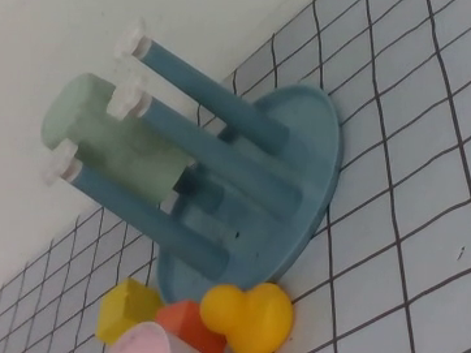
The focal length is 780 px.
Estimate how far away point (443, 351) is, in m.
0.336
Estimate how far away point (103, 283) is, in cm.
64.2
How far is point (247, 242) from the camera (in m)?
0.484
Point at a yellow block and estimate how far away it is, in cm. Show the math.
Pixel: (132, 304)
Edge pixels: (97, 324), (155, 290)
Size in pixels = sqrt((155 - 97)^2 + (324 - 290)^2) = 67 px
Physical size ≈ 4.5 cm
Distance = focal length * physical size / size in pixels = 780 * 4.5 / 67 = 52.4 cm
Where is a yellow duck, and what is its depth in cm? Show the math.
Pixel: (255, 319)
Edge pixels: (220, 285), (281, 344)
Size in pixels = sqrt((281 - 220)^2 + (344 - 285)^2) = 85 px
Physical size ≈ 4.7 cm
Distance = focal length * physical size / size in pixels = 780 * 4.7 / 85 = 43.1 cm
